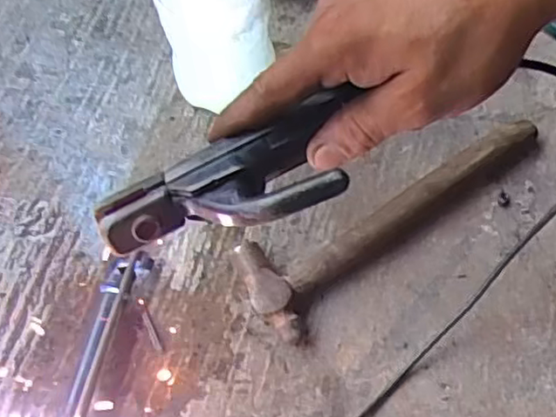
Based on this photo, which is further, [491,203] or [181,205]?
[491,203]

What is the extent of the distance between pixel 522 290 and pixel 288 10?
35.1 cm

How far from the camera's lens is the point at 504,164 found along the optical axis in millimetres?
570

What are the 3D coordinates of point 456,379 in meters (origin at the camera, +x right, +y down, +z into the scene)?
(0.138, 0.132, 0.501)

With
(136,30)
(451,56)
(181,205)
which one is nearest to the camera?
(451,56)

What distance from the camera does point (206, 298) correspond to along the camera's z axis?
537mm

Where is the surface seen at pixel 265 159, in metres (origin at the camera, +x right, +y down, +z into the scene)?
(-0.006, -0.024, 0.319)

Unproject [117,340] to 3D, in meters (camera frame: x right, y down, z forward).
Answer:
(-0.130, 0.107, 0.524)

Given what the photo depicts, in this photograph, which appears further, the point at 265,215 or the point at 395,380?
the point at 395,380

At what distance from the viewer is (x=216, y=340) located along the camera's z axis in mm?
522

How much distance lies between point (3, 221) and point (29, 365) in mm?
132

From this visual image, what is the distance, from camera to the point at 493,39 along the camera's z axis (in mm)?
271

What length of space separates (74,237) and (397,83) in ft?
1.21

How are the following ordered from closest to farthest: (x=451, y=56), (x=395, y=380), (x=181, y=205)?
(x=451, y=56) → (x=181, y=205) → (x=395, y=380)

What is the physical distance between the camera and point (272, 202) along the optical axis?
0.29 metres

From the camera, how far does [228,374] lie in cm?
51.0

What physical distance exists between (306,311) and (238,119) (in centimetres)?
24.8

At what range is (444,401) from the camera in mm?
495

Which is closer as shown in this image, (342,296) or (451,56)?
(451,56)

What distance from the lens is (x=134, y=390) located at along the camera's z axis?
0.51 metres

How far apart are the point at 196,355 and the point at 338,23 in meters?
0.32

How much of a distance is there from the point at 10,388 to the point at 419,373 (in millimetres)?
322

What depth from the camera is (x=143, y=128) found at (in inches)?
23.94
